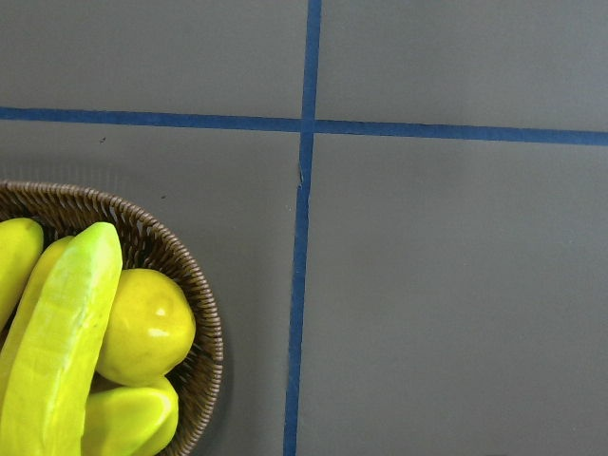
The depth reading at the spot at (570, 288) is 33 cm.
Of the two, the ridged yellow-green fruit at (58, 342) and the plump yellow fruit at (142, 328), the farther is the plump yellow fruit.
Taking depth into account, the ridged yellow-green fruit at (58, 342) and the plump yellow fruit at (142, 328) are 5 cm apart.
